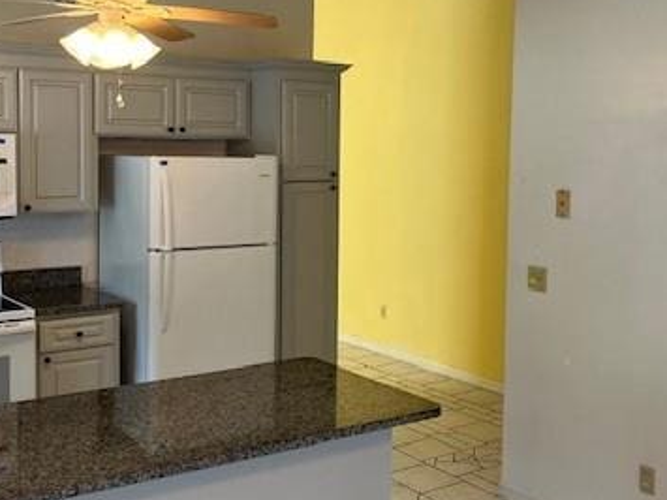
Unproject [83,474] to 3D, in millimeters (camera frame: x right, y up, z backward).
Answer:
(-511, -458, -1804)

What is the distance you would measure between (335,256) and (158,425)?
317 cm

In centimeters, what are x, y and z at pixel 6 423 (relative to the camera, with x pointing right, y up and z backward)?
(-78, -41, -211)

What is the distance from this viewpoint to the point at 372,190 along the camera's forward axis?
23.2 ft

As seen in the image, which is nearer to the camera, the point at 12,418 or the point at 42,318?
the point at 12,418

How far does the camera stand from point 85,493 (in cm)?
179

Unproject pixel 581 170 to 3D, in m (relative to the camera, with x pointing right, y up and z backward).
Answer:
(1.09, 0.35, -3.77)

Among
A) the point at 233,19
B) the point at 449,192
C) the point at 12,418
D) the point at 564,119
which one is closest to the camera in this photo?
the point at 12,418

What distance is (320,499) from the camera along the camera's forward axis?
2228mm

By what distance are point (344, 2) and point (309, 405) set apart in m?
5.52

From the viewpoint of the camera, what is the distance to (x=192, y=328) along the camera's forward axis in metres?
4.45

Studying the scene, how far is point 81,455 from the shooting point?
6.24 feet

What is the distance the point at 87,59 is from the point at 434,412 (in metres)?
1.65

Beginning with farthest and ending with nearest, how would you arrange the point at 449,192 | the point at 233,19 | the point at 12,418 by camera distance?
the point at 449,192 → the point at 233,19 → the point at 12,418

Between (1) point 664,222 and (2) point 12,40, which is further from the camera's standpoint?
(2) point 12,40

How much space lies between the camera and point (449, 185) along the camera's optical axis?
628 centimetres

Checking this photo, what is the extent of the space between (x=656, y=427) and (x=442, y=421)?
1996 mm

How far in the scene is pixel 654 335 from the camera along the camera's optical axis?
3.50 metres

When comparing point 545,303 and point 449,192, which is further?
point 449,192

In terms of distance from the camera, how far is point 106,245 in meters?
4.78

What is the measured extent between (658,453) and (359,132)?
13.8 feet

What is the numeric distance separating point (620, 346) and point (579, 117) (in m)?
1.00

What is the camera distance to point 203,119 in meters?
4.88
